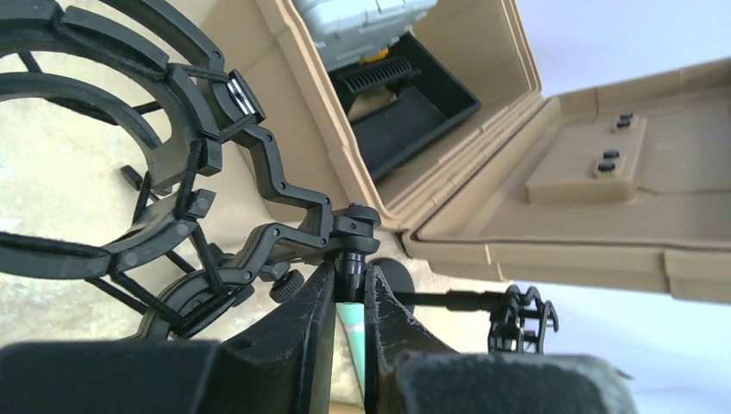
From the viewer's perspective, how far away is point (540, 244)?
8.29 inches

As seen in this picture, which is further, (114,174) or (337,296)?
(114,174)

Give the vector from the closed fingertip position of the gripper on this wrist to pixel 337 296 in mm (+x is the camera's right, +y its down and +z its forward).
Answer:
(-4, 6, -18)

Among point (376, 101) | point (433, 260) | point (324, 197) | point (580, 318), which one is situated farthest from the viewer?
point (580, 318)

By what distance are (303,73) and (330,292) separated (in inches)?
7.39

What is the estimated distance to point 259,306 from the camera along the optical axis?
38.4 cm

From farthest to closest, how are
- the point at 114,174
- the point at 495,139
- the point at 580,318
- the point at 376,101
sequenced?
the point at 580,318 → the point at 376,101 → the point at 495,139 → the point at 114,174

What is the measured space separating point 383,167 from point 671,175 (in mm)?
243

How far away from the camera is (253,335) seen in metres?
0.08

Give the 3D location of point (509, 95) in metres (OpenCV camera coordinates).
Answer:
(0.220, -0.183, 0.586)

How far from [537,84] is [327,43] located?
0.38 metres

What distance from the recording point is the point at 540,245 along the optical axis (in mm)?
210

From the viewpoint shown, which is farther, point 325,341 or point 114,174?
point 114,174

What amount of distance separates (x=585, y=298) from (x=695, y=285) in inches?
25.66

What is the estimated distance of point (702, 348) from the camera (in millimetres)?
632

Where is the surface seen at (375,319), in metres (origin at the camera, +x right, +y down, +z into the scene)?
(0.001, 0.026, 0.089)

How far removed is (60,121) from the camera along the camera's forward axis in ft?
0.94

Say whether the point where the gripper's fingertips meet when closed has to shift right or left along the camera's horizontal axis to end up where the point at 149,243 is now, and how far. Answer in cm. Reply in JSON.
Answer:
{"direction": "left", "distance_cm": 5.3}

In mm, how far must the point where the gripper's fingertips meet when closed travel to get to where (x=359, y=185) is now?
125

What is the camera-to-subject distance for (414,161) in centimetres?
39.9

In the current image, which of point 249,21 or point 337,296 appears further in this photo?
point 249,21

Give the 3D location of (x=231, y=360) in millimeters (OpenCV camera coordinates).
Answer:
(-15, 16, 39)

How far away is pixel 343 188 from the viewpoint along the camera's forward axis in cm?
29.0

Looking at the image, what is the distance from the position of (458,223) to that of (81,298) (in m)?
0.30

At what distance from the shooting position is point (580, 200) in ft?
1.01

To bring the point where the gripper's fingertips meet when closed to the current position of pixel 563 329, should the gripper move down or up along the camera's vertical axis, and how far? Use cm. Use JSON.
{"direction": "down", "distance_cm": 23.2}

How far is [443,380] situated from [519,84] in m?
0.63
